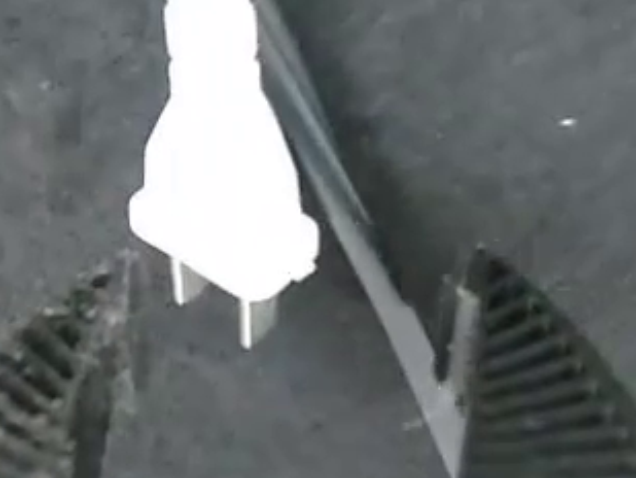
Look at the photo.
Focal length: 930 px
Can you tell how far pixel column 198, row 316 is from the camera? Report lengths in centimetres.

The camera is 14.5 centimetres from pixel column 198, row 316.

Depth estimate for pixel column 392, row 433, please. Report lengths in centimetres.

Its depth is about 15.8 centimetres.

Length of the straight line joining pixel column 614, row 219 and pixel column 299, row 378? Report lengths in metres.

It's about 0.053 metres.

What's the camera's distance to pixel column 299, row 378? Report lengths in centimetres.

The camera is 15.1 centimetres from pixel column 299, row 378.

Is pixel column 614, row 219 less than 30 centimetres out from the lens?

yes

